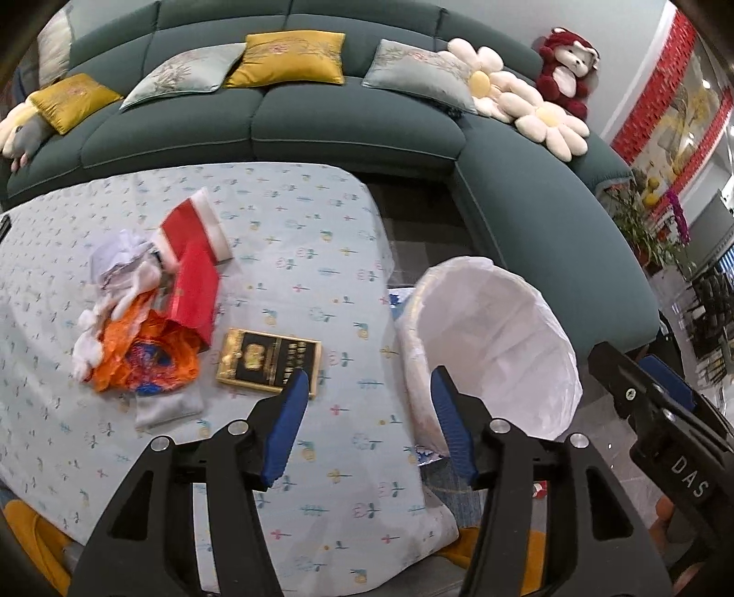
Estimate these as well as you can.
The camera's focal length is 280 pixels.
Operator: How far apart are the point at x=175, y=196 and the point at x=562, y=164 in real space, point to point?
A: 294.5 cm B: 63.5 cm C: 136.8 cm D: 634.0 cm
Robot: C
Operator: How far apart are the point at x=563, y=174 and the point at x=292, y=388 in real space, point to point?
A: 60.8 cm B: 243.6 cm C: 121.7 cm
Robot: C
Operator: How far apart are the point at x=253, y=368 and the point at x=471, y=462 in real space, point to point?
A: 15.3 cm B: 21.9 cm
Robot: B
Operator: How far does the camera sit from the point at x=253, y=368?
A: 23.8 cm B: 12.8 cm
Robot: A
Operator: How far from the camera would you say the point at x=175, y=196 is?
A: 74.3 cm B: 159.4 cm C: 34.6 cm D: 342.3 cm
Robot: C
